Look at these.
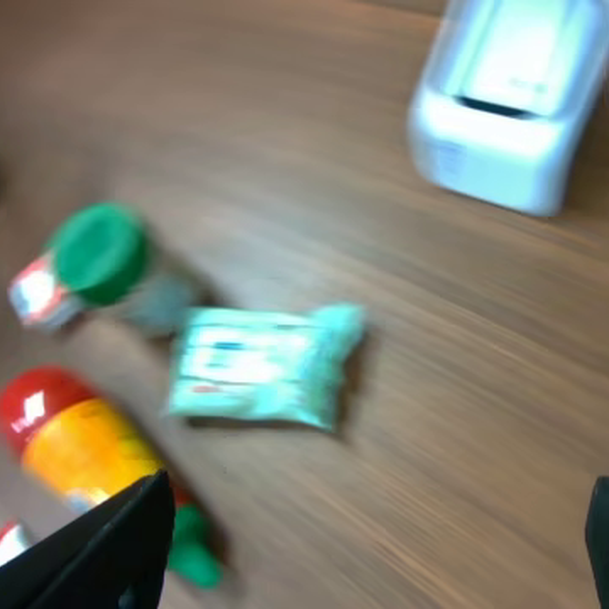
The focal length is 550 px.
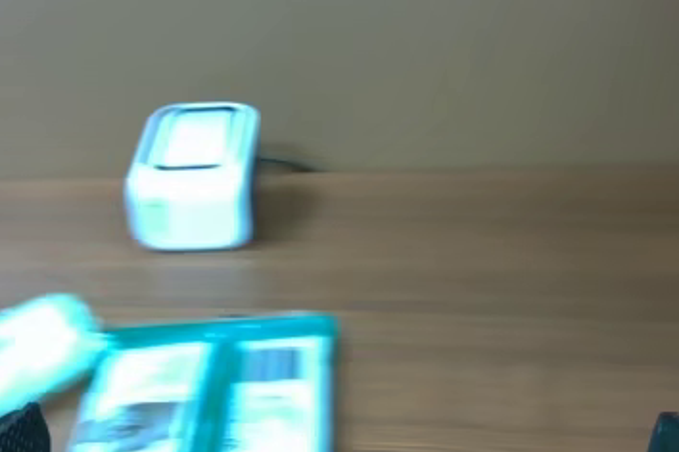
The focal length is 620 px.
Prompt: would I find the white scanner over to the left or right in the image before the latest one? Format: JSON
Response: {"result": "right"}

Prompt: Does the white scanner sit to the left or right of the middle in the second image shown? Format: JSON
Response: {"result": "left"}

